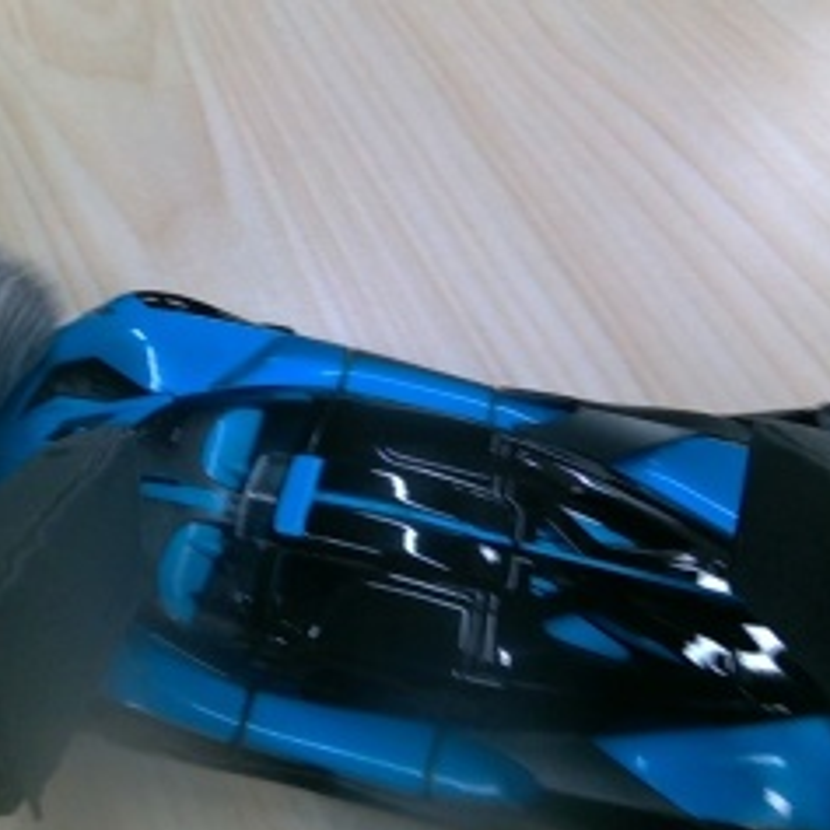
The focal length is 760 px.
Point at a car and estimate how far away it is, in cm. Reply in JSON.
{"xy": [443, 625], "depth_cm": 10.1}
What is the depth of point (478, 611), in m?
0.102
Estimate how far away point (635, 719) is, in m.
0.098
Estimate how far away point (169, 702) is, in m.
0.099
